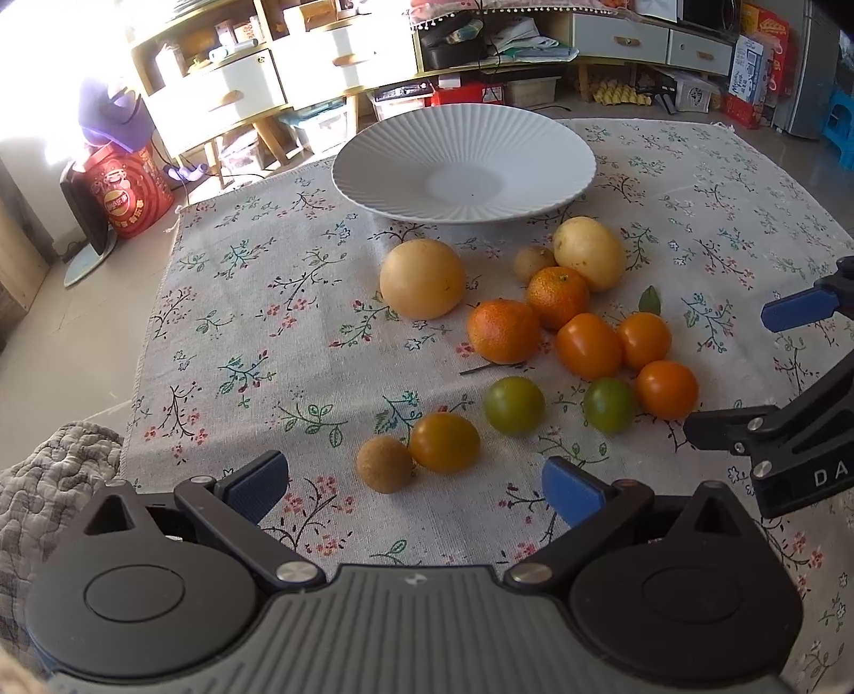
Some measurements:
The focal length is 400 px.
Quick check: width of the fuzzy brown round fruit (inches)? -> approx. 1.0 inches
Which is at less depth: the empty white ribbed plate or the amber tomato? -> the amber tomato
Can you tell how far the fuzzy brown round fruit is from the camera (inches)? -> approx. 6.7 inches
